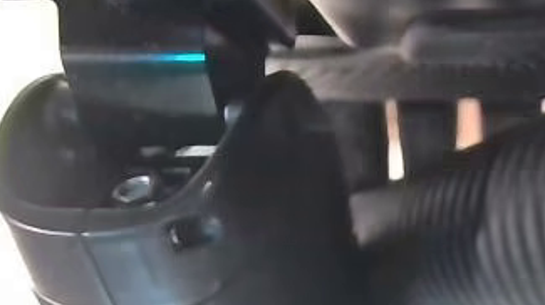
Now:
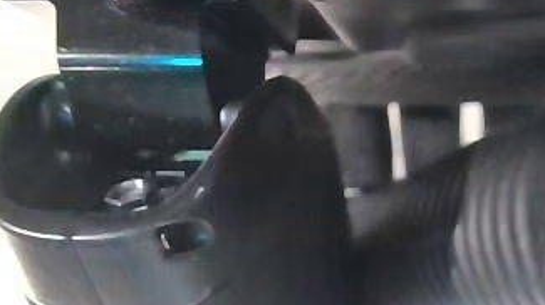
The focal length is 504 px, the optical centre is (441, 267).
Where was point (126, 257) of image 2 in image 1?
moved
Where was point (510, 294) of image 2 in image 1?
moved
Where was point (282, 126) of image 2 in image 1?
on the gripper
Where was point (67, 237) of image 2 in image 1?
on the gripper
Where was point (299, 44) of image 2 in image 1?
on the gripper
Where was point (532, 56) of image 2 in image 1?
on the gripper
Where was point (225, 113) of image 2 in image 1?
on the gripper
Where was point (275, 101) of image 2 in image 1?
on the gripper
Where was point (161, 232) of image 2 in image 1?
on the gripper
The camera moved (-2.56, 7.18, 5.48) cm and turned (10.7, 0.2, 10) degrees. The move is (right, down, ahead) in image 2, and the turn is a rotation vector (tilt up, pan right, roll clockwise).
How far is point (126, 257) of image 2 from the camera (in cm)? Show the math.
Match in image 1: it moved, so can't triangulate
Depth by eye ~ 5.2 cm
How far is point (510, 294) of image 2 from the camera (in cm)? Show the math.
Match in image 1: it moved, so can't triangulate
Depth by eye ~ 6.6 cm
